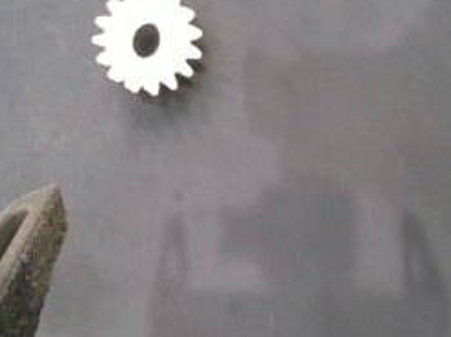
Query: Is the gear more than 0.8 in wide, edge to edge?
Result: Yep.
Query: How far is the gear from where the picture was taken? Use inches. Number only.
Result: 9.8
